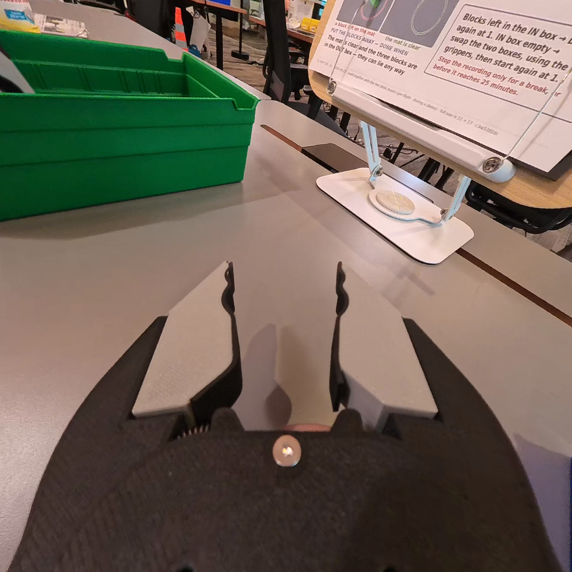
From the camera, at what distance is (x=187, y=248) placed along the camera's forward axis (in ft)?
0.808

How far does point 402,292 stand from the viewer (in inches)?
10.37

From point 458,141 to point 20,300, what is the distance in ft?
1.229

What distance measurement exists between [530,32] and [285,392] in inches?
12.75

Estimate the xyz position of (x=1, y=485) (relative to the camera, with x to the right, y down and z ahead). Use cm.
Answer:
(-14.2, 9.9, 11.9)

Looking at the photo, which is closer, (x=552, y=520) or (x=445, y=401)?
(x=445, y=401)

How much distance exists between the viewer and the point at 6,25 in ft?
1.463

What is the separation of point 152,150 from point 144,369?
26.1 centimetres

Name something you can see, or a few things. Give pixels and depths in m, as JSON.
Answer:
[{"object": "printed sheet", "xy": [433, 77], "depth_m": 0.222}, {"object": "grey tabletop", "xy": [155, 263], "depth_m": 0.227}]

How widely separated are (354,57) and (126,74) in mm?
313

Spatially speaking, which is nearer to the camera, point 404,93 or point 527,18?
point 527,18

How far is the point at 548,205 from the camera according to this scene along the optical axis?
194mm

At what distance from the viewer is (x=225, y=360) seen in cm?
7.3

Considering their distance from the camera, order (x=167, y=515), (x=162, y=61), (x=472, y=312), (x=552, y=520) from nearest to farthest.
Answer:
(x=167, y=515) < (x=552, y=520) < (x=472, y=312) < (x=162, y=61)

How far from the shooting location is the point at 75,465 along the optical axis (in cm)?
5.1

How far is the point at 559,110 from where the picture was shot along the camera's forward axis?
17.7 centimetres

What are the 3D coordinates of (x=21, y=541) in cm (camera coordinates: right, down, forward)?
(-12.1, 11.6, 10.9)

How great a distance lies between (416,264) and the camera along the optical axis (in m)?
0.302
